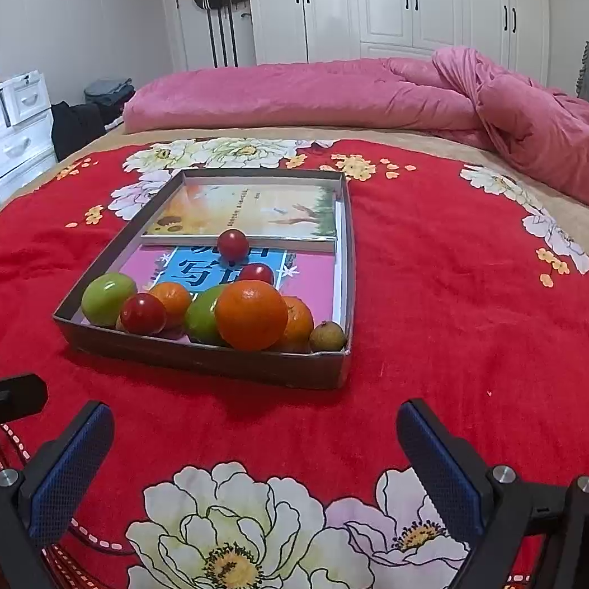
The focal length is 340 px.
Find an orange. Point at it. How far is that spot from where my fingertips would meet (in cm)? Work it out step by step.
Where the fingertips would meet: pixel (260, 398), depth: about 12.9 cm
Orange: pixel (250, 309), depth: about 18.6 cm
Ahead = object depth - fingertip depth = 18.6 - 12.9 = 5.7 cm
Right of the fingertips: about -0.5 cm
Down from the fingertips: about -3.3 cm
Total distance = sqrt(ahead^2 + right^2 + down^2) = sqrt(5.7^2 + (-0.5)^2 + (-3.3)^2) = 6.6 cm
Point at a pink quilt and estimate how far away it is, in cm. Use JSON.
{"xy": [523, 132], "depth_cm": 43.1}
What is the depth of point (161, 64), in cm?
263.6
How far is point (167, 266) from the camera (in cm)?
32.5
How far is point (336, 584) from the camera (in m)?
0.13
